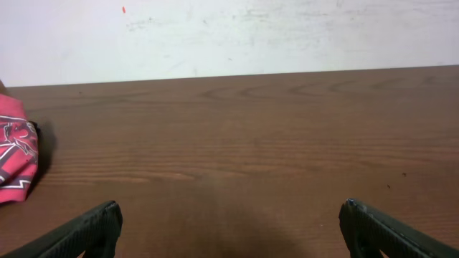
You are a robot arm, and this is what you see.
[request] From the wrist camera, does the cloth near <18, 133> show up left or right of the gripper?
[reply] Left
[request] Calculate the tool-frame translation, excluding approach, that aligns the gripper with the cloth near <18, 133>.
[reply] Left: 11.7 in, then down: 3.0 in
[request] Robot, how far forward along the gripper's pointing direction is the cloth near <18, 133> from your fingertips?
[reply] 8.5 in
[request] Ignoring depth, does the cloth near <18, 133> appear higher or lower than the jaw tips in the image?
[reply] Higher
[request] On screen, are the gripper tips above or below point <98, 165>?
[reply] Below
